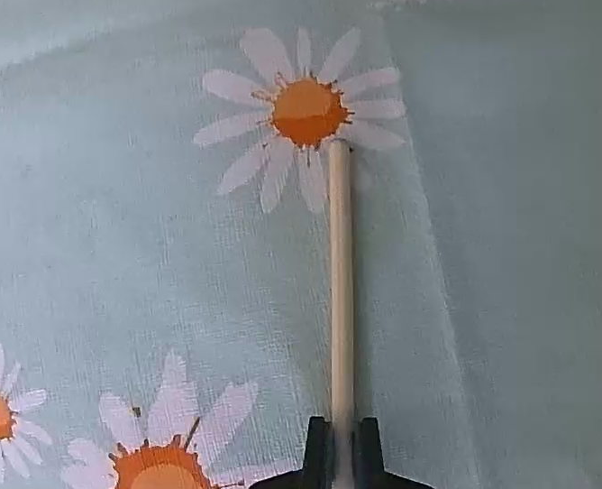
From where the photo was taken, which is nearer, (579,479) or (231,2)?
(579,479)

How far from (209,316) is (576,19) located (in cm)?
13.6

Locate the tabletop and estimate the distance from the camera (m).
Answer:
(524, 199), 0.132 m

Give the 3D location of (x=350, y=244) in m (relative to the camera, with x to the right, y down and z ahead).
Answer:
(0.012, 0.000, 0.131)

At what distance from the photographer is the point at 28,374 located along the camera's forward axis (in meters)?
0.128

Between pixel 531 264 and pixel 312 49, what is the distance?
0.263ft

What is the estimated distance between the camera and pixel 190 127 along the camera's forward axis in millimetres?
141

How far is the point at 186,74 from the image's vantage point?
0.475ft

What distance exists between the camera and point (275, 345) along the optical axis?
12.7 centimetres

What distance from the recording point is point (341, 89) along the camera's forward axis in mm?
141

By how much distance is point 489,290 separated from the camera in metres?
0.128

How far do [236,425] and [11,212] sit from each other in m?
0.084

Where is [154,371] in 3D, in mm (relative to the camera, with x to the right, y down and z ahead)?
(-35, 30, 127)

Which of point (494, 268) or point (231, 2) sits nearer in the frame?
point (494, 268)

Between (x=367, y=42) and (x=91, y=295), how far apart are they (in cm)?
9.7

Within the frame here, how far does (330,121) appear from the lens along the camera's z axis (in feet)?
0.457

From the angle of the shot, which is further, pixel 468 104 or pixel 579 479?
pixel 468 104

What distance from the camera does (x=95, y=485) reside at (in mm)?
121
